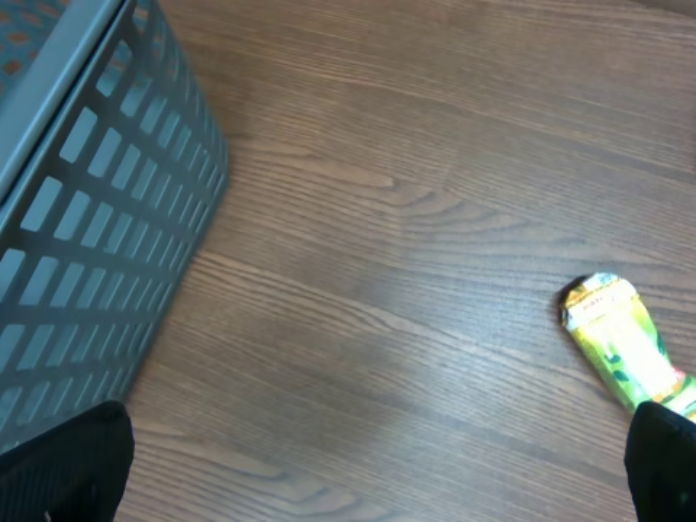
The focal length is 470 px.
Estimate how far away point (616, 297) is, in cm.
39.2
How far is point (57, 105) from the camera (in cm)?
18.4
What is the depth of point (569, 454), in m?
0.41
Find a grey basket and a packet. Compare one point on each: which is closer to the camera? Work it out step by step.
Grey basket: at (35, 193), depth ≈ 19.9 cm
Packet: at (608, 324), depth ≈ 39.0 cm
Depths: 19.9 < 39.0
Closer: grey basket
